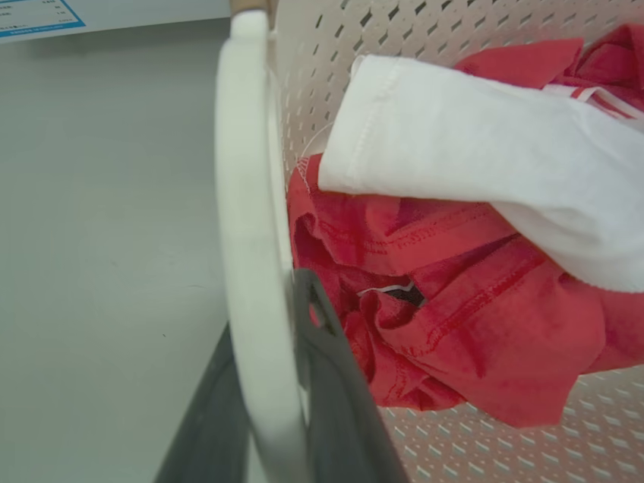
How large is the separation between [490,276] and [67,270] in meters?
0.242

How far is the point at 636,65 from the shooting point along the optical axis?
188mm

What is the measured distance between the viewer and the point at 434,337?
5.99 inches

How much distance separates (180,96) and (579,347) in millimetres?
261

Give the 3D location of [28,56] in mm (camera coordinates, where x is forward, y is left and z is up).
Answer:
(237, 202, 130)

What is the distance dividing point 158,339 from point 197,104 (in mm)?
161

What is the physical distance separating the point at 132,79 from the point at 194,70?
44 millimetres

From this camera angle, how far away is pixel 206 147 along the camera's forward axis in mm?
248

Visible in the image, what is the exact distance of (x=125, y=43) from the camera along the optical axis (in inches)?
9.81

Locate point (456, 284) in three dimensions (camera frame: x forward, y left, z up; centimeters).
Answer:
(14.8, -5.2, -1.7)

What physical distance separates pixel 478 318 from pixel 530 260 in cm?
2.8

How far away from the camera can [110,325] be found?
220 millimetres

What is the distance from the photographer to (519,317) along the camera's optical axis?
14.4cm

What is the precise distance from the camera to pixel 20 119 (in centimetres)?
23.3

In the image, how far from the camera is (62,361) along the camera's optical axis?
212 millimetres

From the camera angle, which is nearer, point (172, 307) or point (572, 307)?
point (572, 307)

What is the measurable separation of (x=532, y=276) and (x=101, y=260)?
0.777ft

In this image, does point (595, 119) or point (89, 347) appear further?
point (89, 347)

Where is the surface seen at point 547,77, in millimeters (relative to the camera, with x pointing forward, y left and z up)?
(178, -99, 73)

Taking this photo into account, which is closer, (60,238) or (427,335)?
(427,335)

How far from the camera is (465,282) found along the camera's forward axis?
5.80 inches
